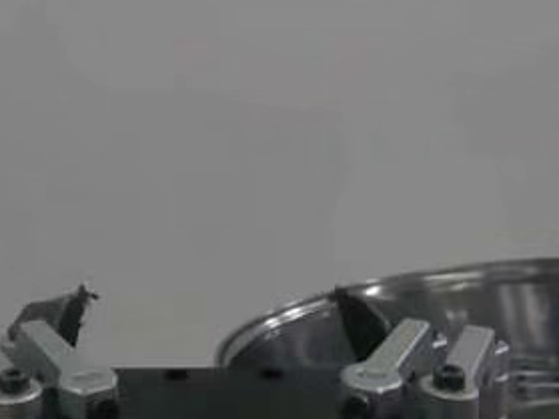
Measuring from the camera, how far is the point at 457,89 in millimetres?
729

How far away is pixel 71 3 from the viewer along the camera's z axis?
628 mm

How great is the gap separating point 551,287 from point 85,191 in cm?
42.2

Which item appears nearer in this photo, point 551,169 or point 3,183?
point 3,183

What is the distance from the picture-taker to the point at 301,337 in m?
0.51

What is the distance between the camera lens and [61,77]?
0.64 meters

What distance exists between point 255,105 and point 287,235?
5.48 inches

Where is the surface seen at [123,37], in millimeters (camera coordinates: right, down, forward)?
(-159, -175, 645)

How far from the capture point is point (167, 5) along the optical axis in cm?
65.1

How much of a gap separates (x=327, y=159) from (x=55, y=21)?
0.32 m

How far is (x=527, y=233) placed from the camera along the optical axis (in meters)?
0.76

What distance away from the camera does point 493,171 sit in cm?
74.6

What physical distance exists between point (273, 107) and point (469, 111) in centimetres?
21.3

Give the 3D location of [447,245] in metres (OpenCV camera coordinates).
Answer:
(0.174, 0.036, 0.740)

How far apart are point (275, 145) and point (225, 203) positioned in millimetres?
80

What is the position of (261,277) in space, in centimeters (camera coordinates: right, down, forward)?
(-2.1, 7.0, 70.3)

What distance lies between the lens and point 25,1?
617mm

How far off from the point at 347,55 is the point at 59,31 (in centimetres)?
30.0

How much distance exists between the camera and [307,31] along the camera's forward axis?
686mm
